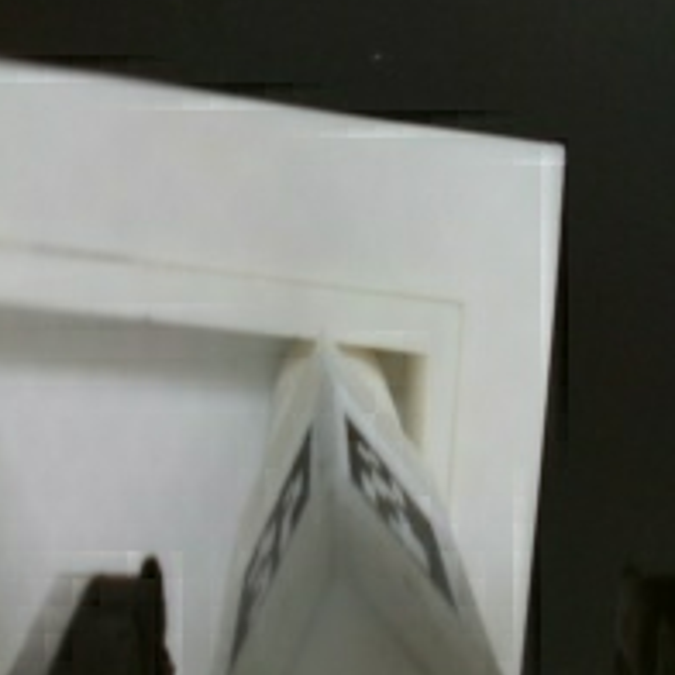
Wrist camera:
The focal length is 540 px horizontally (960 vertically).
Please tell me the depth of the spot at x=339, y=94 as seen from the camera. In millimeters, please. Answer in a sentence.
Looking through the camera, the spot at x=339, y=94 is about 140 millimeters away.
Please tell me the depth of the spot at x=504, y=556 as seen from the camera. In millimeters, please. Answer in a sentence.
Looking through the camera, the spot at x=504, y=556 is about 127 millimeters away.
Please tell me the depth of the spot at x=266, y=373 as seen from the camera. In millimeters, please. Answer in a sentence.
Looking through the camera, the spot at x=266, y=373 is about 146 millimeters away.
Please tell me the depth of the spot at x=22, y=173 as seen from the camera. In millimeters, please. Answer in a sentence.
Looking through the camera, the spot at x=22, y=173 is about 111 millimeters away.
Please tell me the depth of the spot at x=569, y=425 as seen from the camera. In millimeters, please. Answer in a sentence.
Looking through the camera, the spot at x=569, y=425 is about 155 millimeters away.
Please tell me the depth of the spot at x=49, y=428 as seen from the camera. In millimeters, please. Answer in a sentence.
Looking through the camera, the spot at x=49, y=428 is about 144 millimeters away.
